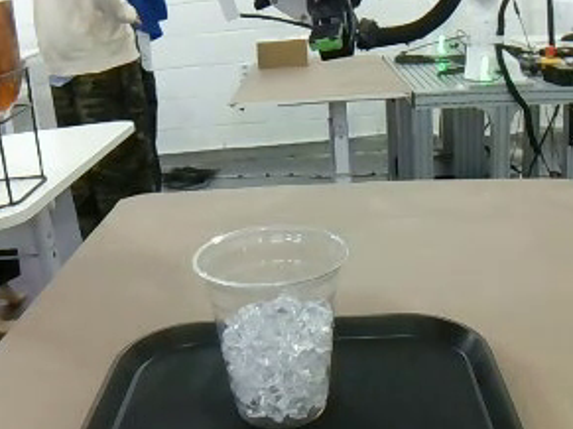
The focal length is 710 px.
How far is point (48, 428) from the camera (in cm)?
45.4
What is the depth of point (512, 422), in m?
0.403
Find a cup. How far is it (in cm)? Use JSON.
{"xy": [268, 368], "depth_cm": 41.6}
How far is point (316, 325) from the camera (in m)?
0.413
